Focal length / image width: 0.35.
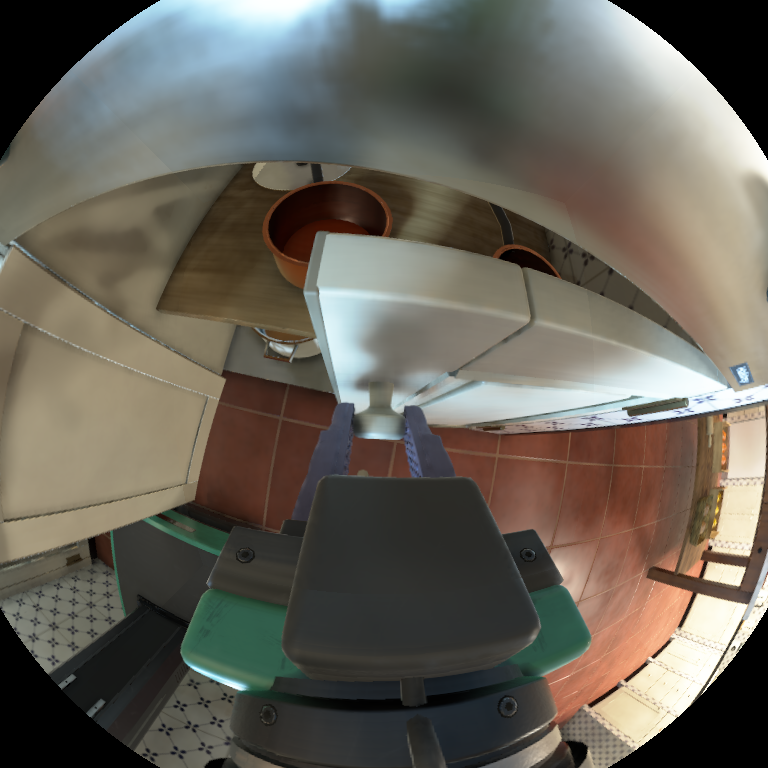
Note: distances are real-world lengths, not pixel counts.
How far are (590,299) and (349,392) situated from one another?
161 millimetres

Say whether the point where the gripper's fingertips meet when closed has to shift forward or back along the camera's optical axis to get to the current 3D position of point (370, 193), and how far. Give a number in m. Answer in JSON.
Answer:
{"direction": "forward", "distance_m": 0.160}

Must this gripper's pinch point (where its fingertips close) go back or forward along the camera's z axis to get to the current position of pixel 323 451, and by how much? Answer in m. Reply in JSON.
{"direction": "back", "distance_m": 0.058}

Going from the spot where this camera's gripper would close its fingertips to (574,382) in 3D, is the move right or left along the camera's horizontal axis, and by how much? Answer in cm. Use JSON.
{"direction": "right", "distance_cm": 11.2}

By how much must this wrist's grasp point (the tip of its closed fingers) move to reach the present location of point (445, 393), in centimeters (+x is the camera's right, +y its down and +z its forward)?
(5.5, -1.2, 5.3)

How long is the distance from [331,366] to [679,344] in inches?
7.53

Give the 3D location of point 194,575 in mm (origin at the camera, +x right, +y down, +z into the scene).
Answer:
(-415, 419, 374)

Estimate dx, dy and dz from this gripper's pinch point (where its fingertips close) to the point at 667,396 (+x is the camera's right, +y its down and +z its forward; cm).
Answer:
(26.3, -0.9, -2.1)

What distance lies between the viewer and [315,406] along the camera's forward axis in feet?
2.37

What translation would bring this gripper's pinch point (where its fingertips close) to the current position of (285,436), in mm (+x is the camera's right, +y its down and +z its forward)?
(-268, 124, 528)

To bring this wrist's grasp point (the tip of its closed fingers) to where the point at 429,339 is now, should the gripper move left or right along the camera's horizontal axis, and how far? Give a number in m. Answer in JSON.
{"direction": "right", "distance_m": 0.018}

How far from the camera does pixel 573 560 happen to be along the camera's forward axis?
721 millimetres

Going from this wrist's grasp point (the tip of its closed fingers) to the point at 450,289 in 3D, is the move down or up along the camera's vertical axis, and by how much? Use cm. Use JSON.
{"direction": "up", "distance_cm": 4.4}

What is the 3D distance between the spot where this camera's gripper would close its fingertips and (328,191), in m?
0.38

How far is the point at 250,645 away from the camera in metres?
0.03

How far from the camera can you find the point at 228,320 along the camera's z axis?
351 millimetres

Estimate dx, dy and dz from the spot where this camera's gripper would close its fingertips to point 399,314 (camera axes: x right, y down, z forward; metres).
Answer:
(0.007, -0.038, -0.100)

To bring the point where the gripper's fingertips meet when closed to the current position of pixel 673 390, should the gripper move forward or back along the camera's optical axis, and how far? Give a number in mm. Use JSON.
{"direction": "back", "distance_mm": 40}

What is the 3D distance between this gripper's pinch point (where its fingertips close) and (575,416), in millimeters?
344

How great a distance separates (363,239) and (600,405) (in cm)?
31.9
